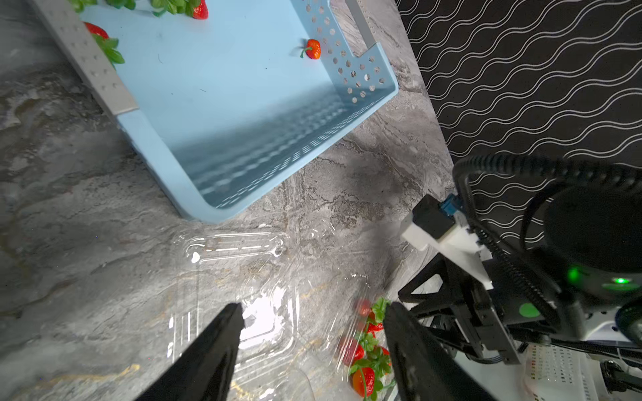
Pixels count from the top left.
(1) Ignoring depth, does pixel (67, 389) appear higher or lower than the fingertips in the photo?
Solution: lower
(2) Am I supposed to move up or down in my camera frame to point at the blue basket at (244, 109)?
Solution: up
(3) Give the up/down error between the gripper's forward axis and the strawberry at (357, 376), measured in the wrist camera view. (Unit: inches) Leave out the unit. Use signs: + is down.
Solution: 8
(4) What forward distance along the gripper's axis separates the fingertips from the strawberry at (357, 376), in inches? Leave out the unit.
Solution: 3
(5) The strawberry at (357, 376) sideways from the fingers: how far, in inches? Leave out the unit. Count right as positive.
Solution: 2
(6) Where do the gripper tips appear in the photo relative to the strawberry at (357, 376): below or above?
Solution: above
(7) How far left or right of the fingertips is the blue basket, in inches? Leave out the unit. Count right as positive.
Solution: -3
